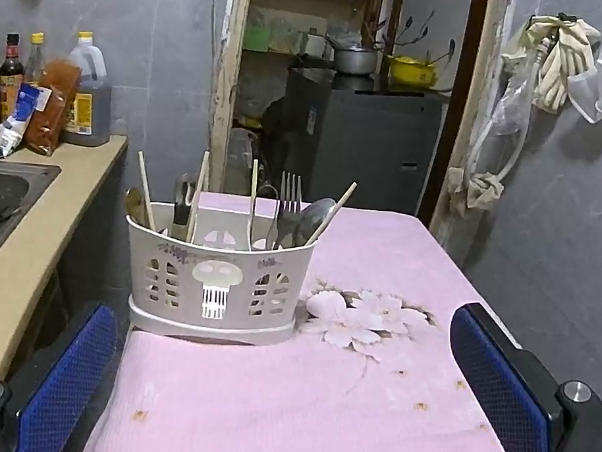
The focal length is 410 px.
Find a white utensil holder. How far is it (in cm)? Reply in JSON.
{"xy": [208, 288], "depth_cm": 37.7}
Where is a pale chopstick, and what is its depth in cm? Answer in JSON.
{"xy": [317, 228], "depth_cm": 40.0}
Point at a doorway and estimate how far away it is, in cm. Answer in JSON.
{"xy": [479, 53], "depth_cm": 103.3}
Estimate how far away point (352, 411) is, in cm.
34.7
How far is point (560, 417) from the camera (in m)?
0.057
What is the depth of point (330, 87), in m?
1.376
